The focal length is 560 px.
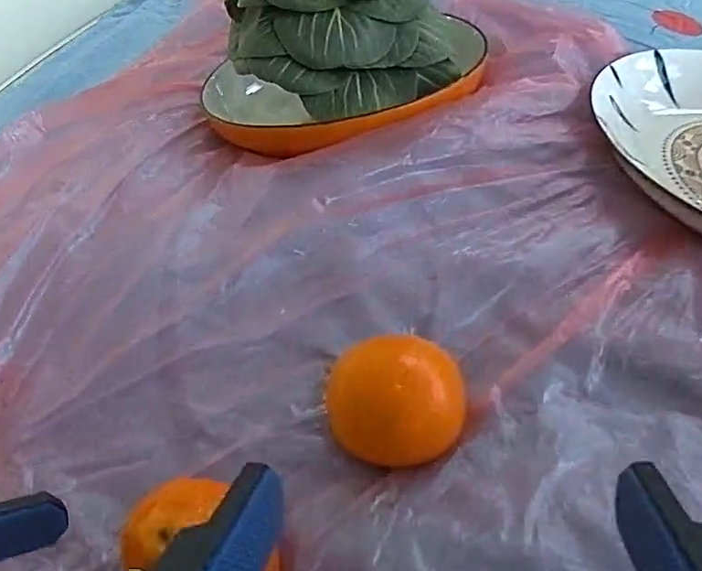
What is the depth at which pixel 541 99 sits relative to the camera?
25.8cm

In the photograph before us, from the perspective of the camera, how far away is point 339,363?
167 mm

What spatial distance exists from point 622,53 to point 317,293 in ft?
0.75

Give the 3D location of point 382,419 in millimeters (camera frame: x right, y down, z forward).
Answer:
(8, 37, 154)

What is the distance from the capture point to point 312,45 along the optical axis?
0.889 ft

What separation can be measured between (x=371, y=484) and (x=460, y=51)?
24.0 cm

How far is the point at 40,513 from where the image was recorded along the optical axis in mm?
139

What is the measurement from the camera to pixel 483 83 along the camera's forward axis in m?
0.28

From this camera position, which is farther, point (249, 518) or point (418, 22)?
point (418, 22)

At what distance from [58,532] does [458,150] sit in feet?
0.71

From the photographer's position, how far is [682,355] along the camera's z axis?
15.9cm

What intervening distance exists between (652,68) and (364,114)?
0.17 meters

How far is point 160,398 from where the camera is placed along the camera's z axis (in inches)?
7.64

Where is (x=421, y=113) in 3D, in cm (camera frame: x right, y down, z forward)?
(3.2, -8.2, 26.1)

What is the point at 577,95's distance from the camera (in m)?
0.26

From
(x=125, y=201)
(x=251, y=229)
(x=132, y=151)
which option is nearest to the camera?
(x=251, y=229)

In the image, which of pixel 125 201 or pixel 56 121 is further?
pixel 56 121

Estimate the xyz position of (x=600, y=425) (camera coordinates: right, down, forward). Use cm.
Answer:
(7.3, 4.1, 15.0)

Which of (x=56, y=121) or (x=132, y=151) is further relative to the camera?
(x=56, y=121)

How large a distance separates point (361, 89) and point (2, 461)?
0.790 feet

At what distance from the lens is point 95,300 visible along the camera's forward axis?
232mm

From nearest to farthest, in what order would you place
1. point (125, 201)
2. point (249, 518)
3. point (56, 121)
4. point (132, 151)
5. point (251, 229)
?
point (249, 518) < point (251, 229) < point (125, 201) < point (132, 151) < point (56, 121)

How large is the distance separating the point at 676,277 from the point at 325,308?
13.1 cm
